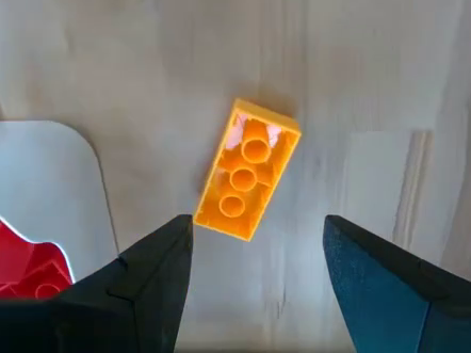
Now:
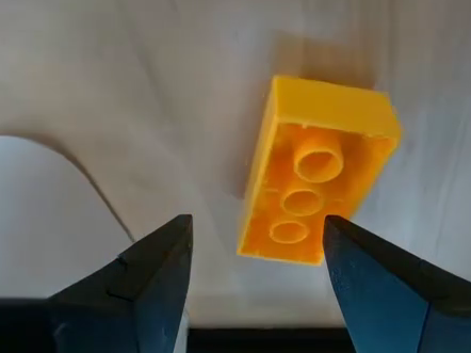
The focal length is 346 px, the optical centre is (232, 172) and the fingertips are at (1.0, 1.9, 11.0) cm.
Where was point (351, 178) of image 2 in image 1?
[274, 166]
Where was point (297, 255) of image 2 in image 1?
[236, 229]
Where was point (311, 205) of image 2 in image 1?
[248, 182]
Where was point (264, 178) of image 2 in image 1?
[219, 162]
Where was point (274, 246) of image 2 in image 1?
[221, 218]
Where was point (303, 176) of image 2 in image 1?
[245, 156]
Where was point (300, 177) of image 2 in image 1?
[244, 158]
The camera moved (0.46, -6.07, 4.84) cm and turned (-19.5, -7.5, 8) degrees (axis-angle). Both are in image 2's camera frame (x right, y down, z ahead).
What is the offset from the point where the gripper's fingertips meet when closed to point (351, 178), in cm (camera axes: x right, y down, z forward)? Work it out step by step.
Same point in image 1: (274, 166)
Lens distortion: small
Corrected for the turn = (274, 166) rotated by (19.5, 7.5, -8) degrees = (316, 31)
Shift in y = 31 − 178 = -147 px
Pixels from centre = 31 − 172 = -141 px
Depth = (focal length × move down − pixels from centre × move ahead) / shift = (346 × (-6.07) − (-141) × 4.84) / (-147) = (-2100.22 − (-682.44)) / (-147) = -1417.78 / (-147) = 9.6 cm
Right of the camera = (x − centre x) × depth / focal length = (351 − 232) × 9.6 / 346 = 3.3 cm
Down from the camera = (y − centre y) × depth / focal length = (178 − 172) × 9.6 / 346 = 0.2 cm
From the fingertips = (right, down, depth) − fingertips = (3.3, 0.2, 9.6) − (1.0, 1.9, 11.0) = (2.3, -1.7, -1.4) cm
Between the fingers? no
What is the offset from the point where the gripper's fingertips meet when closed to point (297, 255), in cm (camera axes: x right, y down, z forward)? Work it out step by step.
Same point in image 1: (236, 229)
Lens distortion: small
Corrected for the turn = (236, 229) rotated by (19.5, 7.5, -8) degrees = (282, 106)
Shift in y = 106 − 255 = -149 px
Pixels from centre = 106 − 172 = -66 px
Depth = (focal length × move down − pixels from centre × move ahead) / shift = (346 × (-6.07) − (-66) × 4.84) / (-149) = (-2100.22 − (-319.44)) / (-149) = -1780.78 / (-149) = 12.0 cm
Right of the camera = (x − centre x) × depth / focal length = (297 − 232) × 12.0 / 346 = 2.3 cm
Down from the camera = (y − centre y) × depth / focal length = (255 − 172) × 12.0 / 346 = 2.9 cm
From the fingertips = (right, down, depth) − fingertips = (2.3, 2.9, 12.0) − (1.0, 1.9, 11.0) = (1.3, 1.0, 1.0) cm
Between the fingers? maybe
